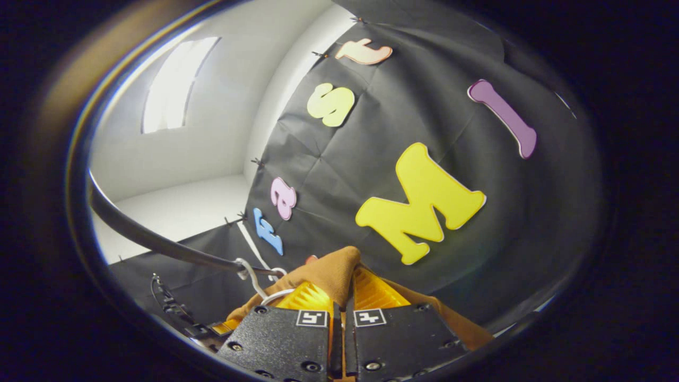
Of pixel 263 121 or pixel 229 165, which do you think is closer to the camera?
pixel 263 121

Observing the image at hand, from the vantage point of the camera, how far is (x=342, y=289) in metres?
0.09

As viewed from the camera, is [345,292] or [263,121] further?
[263,121]

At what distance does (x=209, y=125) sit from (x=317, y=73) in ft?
4.54

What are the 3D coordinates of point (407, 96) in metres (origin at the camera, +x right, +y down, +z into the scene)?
(0.218, -0.364, 0.439)

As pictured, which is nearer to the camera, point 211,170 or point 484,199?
point 484,199

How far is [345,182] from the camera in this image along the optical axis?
62.0 centimetres

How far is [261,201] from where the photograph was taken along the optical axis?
3.308ft

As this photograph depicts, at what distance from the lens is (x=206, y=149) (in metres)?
1.44

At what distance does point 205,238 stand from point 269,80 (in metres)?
1.75

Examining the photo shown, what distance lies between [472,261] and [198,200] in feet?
8.41

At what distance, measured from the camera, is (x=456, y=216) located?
39.2 centimetres

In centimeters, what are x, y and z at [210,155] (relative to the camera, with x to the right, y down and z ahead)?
(-154.3, -53.9, 154.8)

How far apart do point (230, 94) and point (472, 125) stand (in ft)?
6.11

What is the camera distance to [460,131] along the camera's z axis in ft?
1.19

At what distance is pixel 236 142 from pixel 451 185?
211.9 centimetres

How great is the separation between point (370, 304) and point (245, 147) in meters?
2.23

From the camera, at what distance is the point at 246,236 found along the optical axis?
114.4 centimetres

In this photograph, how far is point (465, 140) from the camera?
0.36 m

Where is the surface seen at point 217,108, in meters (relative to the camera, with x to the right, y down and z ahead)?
(-1.218, -0.976, 1.147)

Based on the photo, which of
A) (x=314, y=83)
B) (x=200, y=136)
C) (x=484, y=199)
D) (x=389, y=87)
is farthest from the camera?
(x=200, y=136)

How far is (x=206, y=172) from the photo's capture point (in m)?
1.68

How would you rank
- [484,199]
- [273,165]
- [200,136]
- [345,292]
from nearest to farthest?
[345,292] < [484,199] < [273,165] < [200,136]
